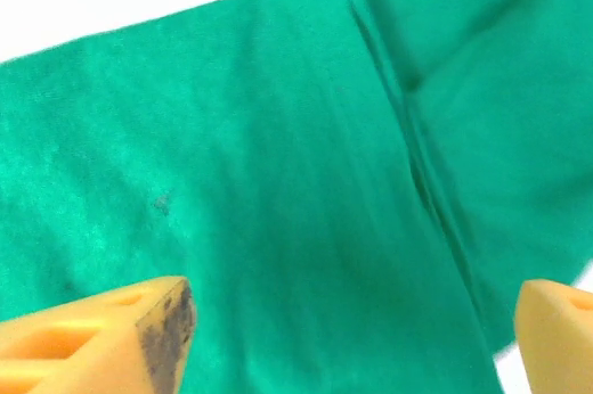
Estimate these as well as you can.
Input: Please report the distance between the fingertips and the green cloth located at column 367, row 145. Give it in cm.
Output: Approximately 7.8cm.
